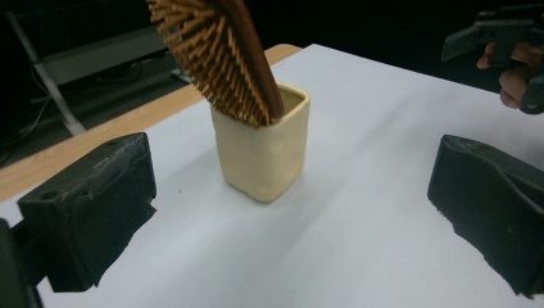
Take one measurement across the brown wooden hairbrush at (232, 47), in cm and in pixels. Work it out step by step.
Actual size ≈ 5.7 cm
Edge pixels: (190, 74), (256, 33)
Size in pixels = √((256 − 190)² + (74 − 33)²) = 78 px
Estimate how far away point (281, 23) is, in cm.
133.2
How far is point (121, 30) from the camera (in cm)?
162.3
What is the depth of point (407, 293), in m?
0.247
